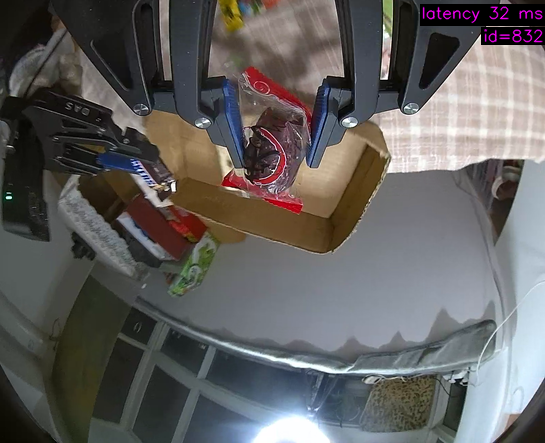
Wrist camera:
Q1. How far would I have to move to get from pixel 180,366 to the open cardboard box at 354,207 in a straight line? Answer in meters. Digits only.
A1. 1.869

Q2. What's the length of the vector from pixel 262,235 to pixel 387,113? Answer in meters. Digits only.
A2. 0.215

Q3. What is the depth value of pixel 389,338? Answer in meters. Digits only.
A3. 0.401

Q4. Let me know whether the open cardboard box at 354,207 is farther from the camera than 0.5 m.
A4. nope

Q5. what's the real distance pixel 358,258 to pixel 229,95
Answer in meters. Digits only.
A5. 0.616

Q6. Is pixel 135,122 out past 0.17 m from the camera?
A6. yep

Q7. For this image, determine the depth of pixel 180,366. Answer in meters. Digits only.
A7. 1.288

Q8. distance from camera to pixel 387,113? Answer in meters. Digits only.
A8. 0.177

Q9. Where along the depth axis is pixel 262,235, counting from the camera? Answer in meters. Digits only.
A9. 0.281

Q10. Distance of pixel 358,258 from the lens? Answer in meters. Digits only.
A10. 0.598

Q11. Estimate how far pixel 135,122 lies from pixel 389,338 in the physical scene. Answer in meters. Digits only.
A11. 0.702

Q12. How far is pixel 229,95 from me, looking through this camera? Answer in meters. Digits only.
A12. 0.072

